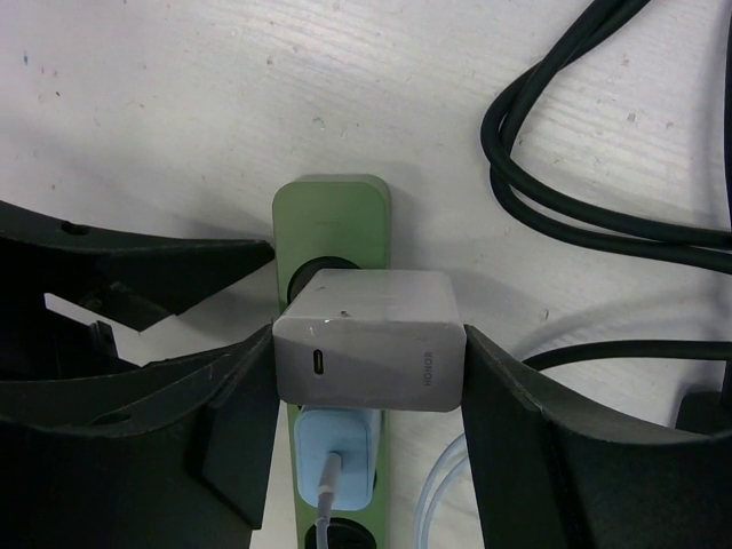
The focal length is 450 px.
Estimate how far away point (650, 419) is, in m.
0.20
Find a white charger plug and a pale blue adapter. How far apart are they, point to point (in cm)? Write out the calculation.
White charger plug: at (367, 337), depth ≈ 12.6 cm
Pale blue adapter: at (344, 431), depth ≈ 15.4 cm
Offset in the image plane ≈ 3.7 cm
Depth offset = 15.4 − 12.6 = 2.8 cm
Straight-line distance = √(offset in the image plane² + depth offset²) = √(3.7² + 2.8²) = 4.6 cm
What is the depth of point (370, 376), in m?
0.13
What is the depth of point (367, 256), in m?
0.18
